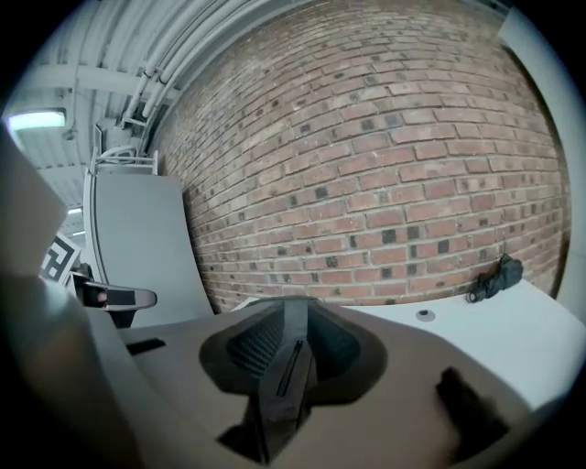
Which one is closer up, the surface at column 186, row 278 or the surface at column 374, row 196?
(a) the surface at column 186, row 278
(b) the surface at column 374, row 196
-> (b) the surface at column 374, row 196
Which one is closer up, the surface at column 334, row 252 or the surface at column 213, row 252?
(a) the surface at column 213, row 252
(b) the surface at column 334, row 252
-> (b) the surface at column 334, row 252
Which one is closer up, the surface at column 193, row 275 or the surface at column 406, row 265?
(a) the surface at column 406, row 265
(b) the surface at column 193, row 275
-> (a) the surface at column 406, row 265
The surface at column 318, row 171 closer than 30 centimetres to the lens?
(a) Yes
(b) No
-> (b) No
